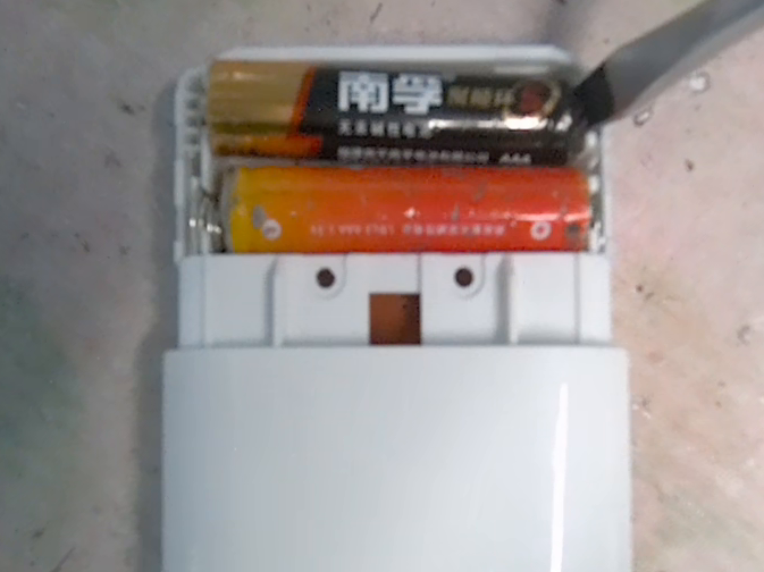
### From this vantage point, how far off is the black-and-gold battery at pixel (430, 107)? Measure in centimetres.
9cm

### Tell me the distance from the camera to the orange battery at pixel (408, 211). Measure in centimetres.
9cm

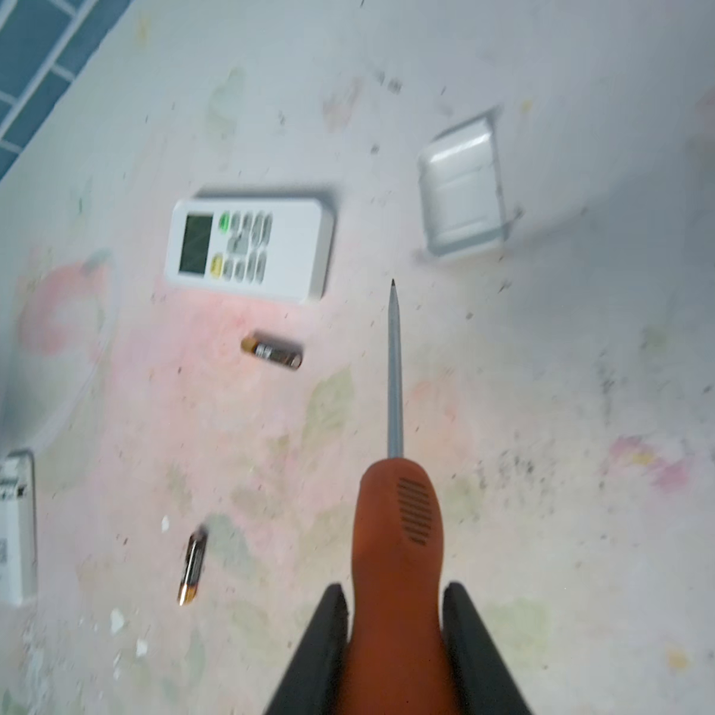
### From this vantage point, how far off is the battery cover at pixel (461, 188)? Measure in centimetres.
20cm

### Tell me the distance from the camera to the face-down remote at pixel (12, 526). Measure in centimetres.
38cm

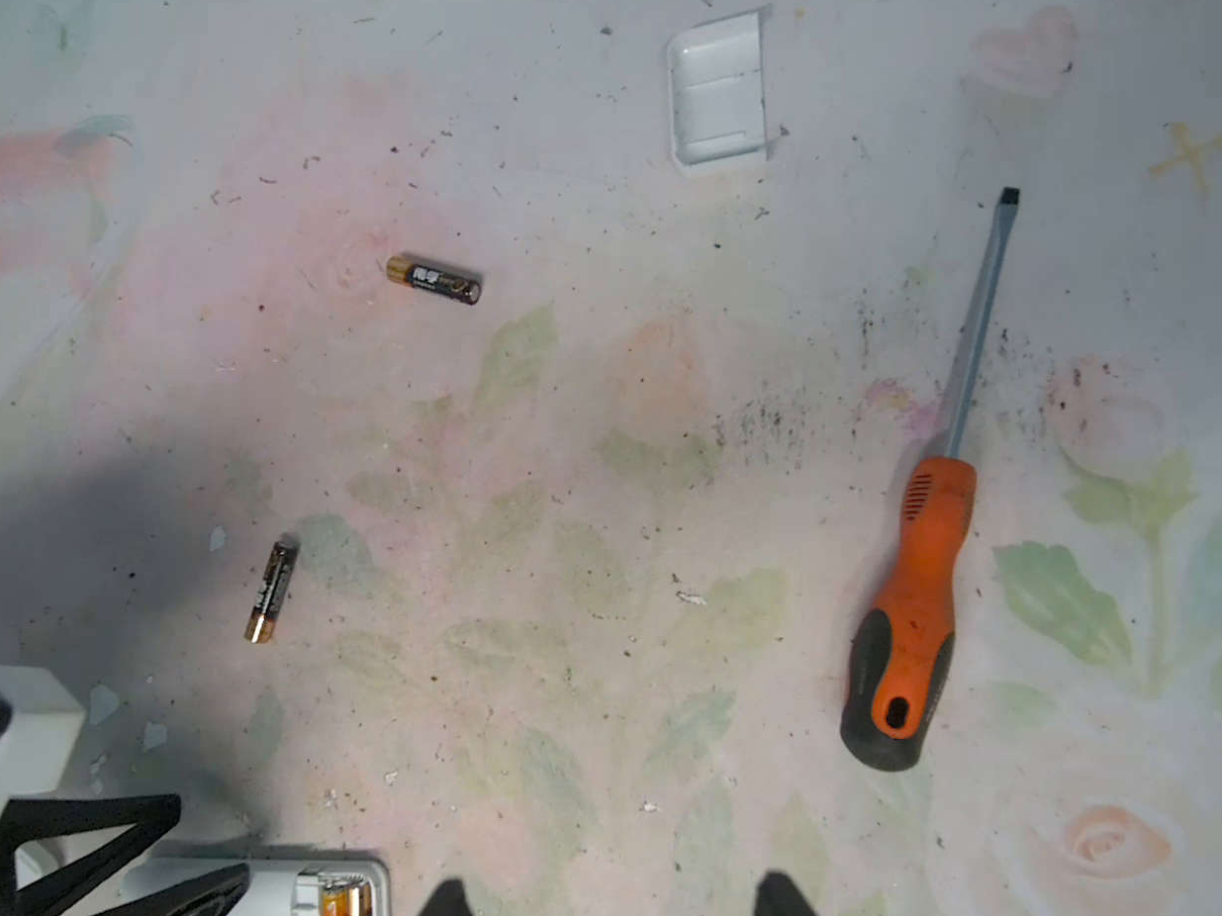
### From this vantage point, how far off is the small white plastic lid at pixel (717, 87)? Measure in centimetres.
27cm

